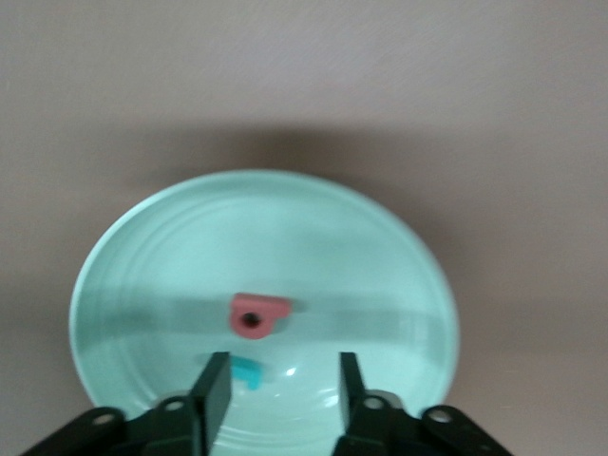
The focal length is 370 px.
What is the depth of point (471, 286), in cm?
20.7
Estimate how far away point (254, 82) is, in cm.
17.0
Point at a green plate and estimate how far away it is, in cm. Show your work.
Position in the image: (152, 246)
Edges: (69, 313), (456, 313)
Size in the image = 456 - 69 = 387 px
Actual size ≈ 19.1 cm
Distance from the camera = focal length · actual size / size in the image = 370 · 19.1 / 387 = 18.3 cm
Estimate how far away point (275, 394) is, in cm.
22.4
